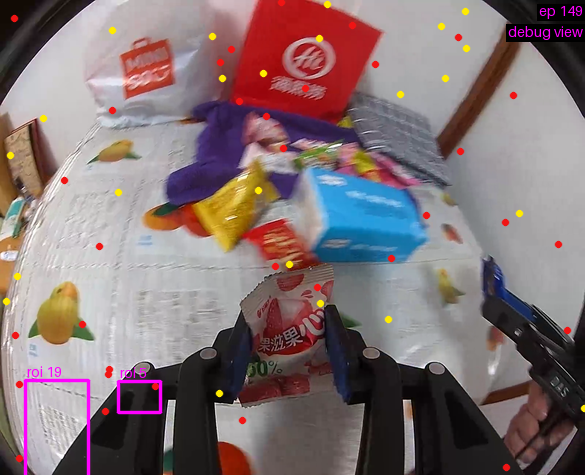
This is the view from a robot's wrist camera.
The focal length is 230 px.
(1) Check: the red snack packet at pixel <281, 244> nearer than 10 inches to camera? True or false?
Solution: true
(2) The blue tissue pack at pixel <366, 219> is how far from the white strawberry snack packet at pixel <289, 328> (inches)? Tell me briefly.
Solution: Approximately 5.9 inches.
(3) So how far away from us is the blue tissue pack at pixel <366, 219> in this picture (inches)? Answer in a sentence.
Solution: The blue tissue pack at pixel <366, 219> sits about 8.4 inches away.
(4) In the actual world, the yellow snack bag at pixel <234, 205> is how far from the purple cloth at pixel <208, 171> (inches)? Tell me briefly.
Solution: 2.2 inches or so.
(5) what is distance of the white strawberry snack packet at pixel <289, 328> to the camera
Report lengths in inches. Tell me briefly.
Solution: Estimated at 4.2 inches.
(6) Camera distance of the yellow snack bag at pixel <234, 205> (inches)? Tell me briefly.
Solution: About 8.1 inches.
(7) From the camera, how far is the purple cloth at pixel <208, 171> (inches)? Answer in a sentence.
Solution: It's roughly 8.6 inches from the lens.
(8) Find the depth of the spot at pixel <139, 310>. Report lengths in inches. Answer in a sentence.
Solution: Its depth is about 6.1 inches.
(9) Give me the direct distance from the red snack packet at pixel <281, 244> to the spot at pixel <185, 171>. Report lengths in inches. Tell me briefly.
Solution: roughly 5.2 inches
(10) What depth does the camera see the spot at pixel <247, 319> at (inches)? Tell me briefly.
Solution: Roughly 3.9 inches.
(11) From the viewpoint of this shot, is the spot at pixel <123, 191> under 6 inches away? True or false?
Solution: false
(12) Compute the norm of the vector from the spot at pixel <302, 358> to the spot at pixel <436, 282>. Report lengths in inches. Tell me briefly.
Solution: About 11.4 inches apart.
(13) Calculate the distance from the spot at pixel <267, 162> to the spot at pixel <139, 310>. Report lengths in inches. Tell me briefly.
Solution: approx 8.6 inches
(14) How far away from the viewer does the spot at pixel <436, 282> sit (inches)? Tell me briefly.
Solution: Approximately 11.4 inches.
